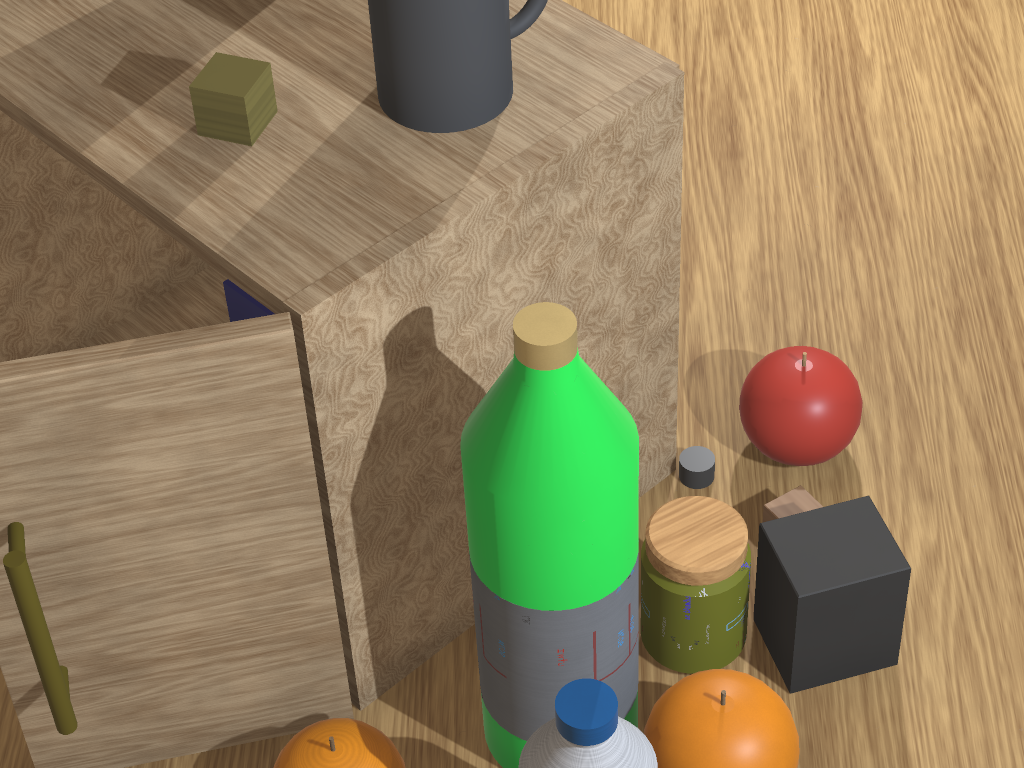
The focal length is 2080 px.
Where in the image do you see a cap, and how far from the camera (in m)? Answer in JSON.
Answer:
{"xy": [696, 467], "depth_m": 1.302}

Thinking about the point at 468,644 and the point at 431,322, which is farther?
the point at 468,644

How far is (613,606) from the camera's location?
3.481 ft

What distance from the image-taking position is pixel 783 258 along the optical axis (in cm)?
146.5

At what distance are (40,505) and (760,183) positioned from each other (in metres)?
0.69

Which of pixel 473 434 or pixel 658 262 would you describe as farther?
pixel 658 262

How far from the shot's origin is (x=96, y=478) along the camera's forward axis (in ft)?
3.33

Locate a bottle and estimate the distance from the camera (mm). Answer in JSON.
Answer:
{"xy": [550, 533], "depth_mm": 1005}

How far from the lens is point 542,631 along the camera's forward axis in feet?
3.47

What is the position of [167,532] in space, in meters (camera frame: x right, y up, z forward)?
(-0.174, -0.075, 1.050)

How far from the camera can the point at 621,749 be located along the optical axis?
1.00 metres

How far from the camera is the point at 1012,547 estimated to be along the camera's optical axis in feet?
4.15

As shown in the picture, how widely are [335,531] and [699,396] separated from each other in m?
0.36

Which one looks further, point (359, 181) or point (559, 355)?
point (359, 181)

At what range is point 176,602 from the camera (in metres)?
1.09

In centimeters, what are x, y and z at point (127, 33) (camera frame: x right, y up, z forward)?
(-21.4, 19.5, 115.5)

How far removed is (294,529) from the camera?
1.07 meters

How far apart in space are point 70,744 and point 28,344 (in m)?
0.33

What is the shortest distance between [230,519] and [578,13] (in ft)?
1.12
